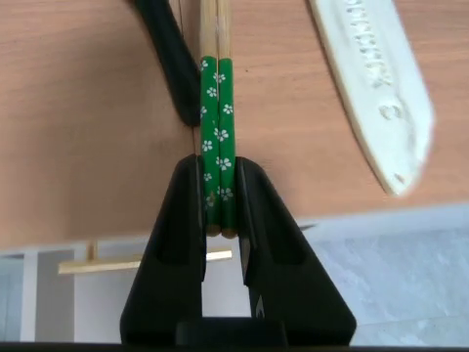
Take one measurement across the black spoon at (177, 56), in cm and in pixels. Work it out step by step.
Physical size ≈ 2.0 cm
Edge pixels: (161, 64), (189, 51)
Size in the image = sqrt((189 - 161)^2 + (64 - 51)^2) = 31 px
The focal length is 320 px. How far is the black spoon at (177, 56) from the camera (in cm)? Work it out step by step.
Depth = focal length * physical size / size in the image = 320 * 2.0 / 31 = 20.6 cm
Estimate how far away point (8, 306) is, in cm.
88.2
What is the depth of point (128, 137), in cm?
19.9
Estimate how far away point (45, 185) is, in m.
0.19
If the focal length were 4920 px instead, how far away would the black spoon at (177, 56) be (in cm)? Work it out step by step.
Depth = focal length * physical size / size in the image = 4920 * 2.0 / 31 = 317.4 cm
